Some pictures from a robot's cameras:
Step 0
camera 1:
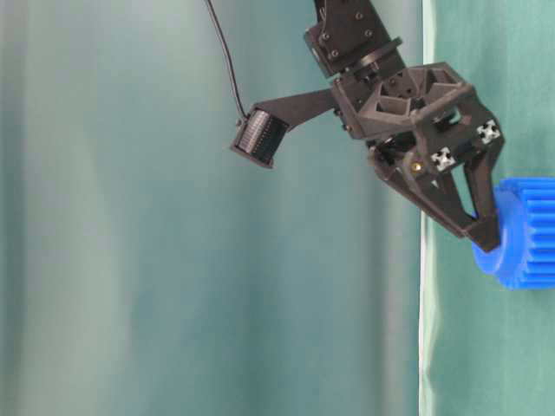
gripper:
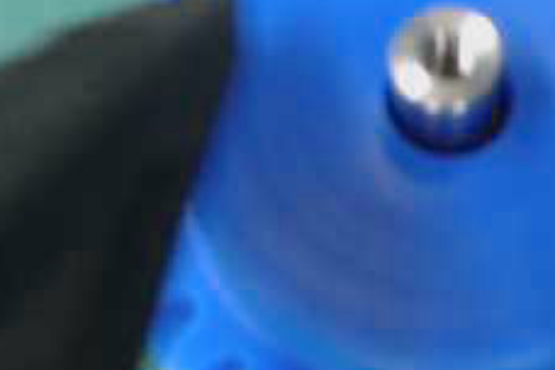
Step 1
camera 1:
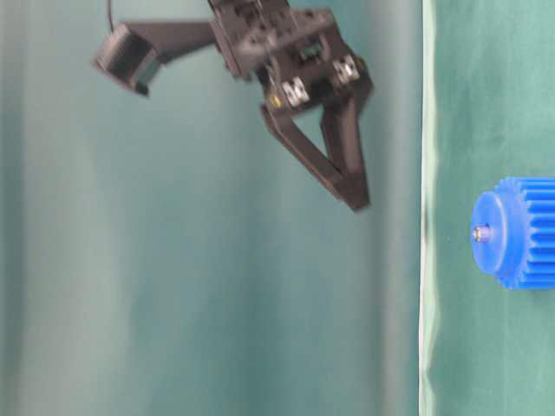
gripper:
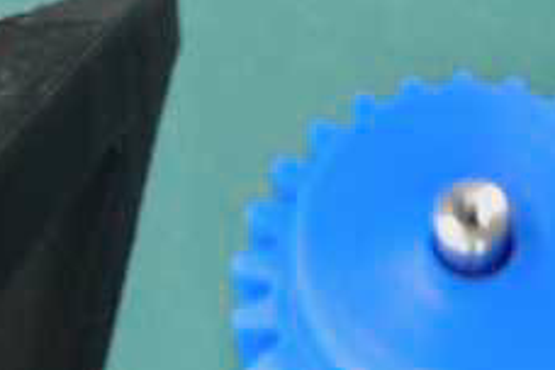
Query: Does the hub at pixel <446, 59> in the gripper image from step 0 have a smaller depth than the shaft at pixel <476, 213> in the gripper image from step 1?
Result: Yes.
